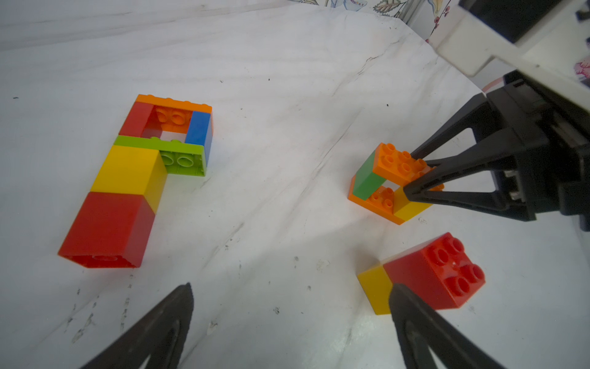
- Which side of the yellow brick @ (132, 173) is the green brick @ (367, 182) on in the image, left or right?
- right
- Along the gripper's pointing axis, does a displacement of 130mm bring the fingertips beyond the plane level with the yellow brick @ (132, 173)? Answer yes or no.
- yes
